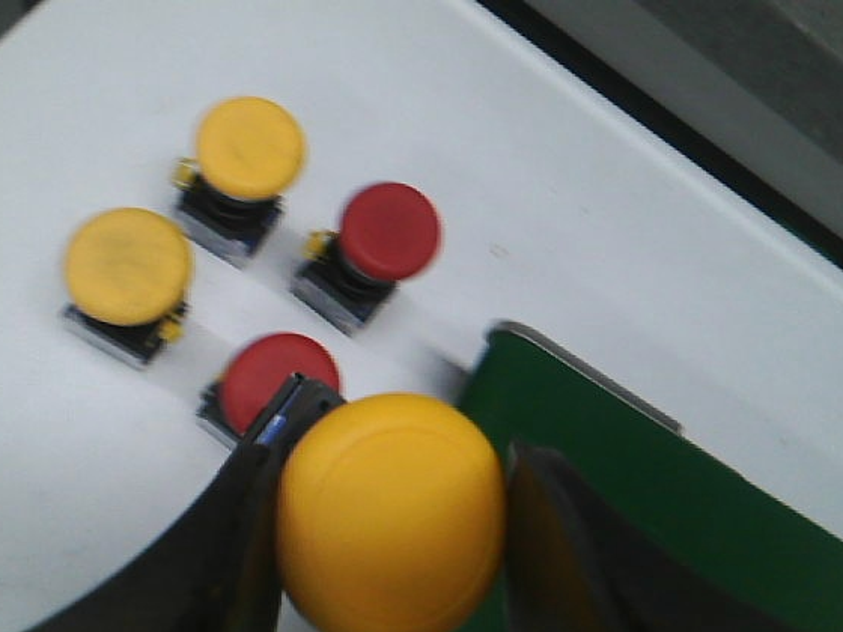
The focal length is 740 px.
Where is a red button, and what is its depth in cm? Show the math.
Location: (390, 240)
Endpoints: (354, 196), (423, 265)
Apparent size = sqrt((423 - 354)**2 + (265 - 196)**2) = 98 px
True size ~ 3.4 cm
Distance = focal length * true size / apparent size = 740 * 3.4 / 98 = 25.7 cm
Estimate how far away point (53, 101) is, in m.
0.308
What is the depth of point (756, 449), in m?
0.370
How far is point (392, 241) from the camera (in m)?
0.255
